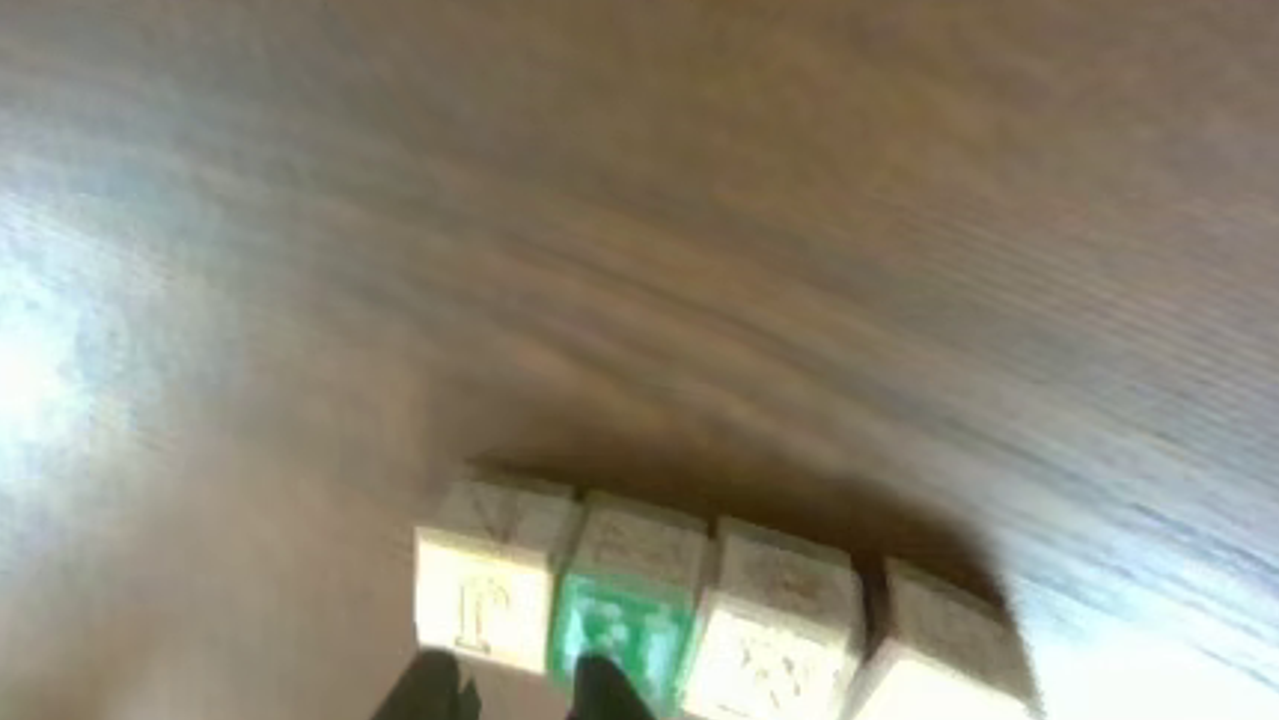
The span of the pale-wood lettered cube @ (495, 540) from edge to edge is 30 mm.
